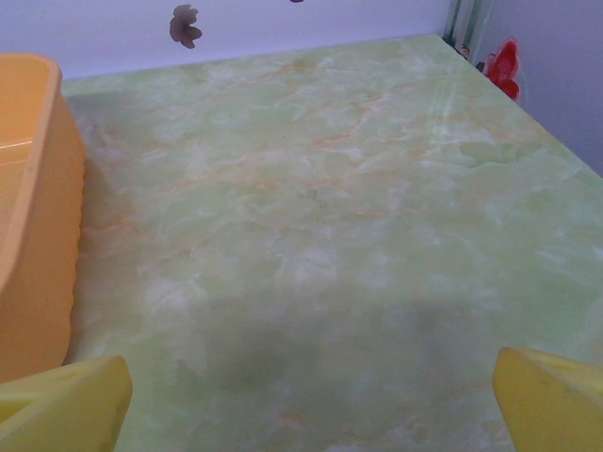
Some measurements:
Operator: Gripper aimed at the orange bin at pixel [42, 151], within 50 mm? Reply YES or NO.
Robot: NO
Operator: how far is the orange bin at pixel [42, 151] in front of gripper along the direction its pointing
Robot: approximately 9.6 cm
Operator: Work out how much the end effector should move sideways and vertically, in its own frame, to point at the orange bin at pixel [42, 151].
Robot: left 12.1 cm, up 3.4 cm
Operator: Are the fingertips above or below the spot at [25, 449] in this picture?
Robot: above
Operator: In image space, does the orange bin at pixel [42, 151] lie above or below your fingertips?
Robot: above
